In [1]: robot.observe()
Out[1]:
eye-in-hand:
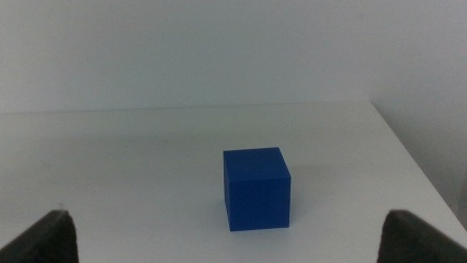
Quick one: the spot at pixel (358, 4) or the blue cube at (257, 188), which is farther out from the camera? The spot at pixel (358, 4).
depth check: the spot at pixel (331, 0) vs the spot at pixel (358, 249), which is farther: The spot at pixel (331, 0).
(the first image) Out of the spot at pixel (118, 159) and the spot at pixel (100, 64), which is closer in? The spot at pixel (118, 159).
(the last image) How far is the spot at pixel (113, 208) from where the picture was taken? 45.3 cm.
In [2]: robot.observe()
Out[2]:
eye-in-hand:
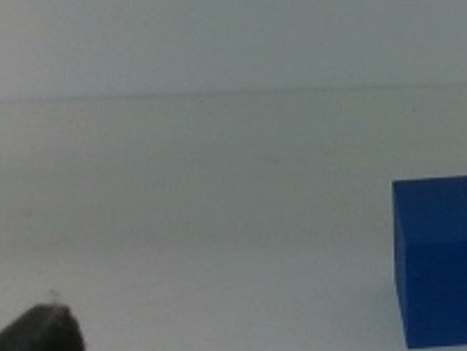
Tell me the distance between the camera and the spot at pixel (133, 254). 50.3 cm.
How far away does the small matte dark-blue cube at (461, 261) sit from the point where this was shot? 39.1 cm.
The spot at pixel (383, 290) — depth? 46.0 cm.
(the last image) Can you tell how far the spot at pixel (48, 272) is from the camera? 49.5 cm.
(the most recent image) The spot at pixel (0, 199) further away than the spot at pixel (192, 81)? No.
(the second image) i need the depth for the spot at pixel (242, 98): 65.5 cm.
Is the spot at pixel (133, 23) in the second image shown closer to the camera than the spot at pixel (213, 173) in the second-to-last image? No.
